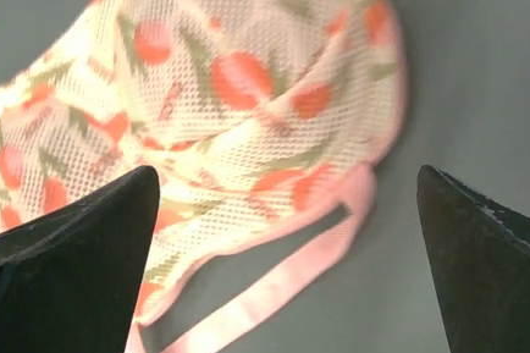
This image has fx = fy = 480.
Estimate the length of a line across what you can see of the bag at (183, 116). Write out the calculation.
Actual size ≈ 20.2 cm
Edges: (83, 13), (329, 267)
Size in pixels = √((329 - 83)² + (267 - 13)²) = 354 px
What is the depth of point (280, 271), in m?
0.276
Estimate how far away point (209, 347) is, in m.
0.295
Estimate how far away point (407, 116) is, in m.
0.256
